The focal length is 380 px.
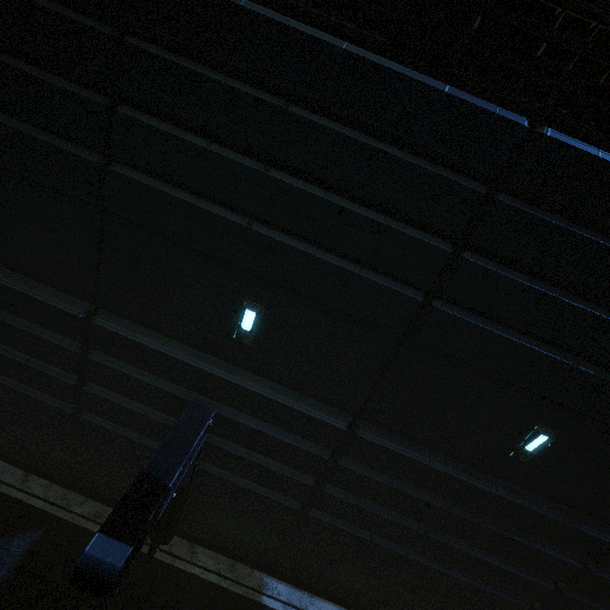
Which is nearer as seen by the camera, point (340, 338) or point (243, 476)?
point (340, 338)

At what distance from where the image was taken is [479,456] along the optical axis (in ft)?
25.2

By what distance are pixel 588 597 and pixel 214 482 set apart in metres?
9.07

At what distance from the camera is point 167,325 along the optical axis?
25.4ft

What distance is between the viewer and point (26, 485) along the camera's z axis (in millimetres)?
9983

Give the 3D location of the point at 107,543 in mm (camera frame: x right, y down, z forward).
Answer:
(-2812, 3397, 5221)

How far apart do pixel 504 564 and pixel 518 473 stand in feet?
8.70

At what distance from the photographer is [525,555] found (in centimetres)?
823

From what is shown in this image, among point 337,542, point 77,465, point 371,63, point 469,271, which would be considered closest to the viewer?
point 371,63

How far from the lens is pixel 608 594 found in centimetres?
827

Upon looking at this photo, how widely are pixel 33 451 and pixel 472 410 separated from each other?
1125 cm

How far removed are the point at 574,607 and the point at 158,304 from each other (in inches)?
458

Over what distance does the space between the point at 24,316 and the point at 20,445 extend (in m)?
4.55

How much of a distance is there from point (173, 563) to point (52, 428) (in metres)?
4.76

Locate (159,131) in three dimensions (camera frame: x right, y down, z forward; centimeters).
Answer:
(-231, -274, 604)

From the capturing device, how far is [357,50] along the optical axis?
206 inches

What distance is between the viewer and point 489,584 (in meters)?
8.95

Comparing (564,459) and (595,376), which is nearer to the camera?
(595,376)

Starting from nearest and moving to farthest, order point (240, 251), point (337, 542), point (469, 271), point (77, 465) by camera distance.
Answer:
point (469, 271) → point (240, 251) → point (337, 542) → point (77, 465)

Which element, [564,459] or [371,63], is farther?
[564,459]

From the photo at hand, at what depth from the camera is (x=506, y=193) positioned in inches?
226

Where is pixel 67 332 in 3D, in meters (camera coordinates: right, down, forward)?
(-5.08, 0.60, 7.99)

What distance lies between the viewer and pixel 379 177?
5.75m
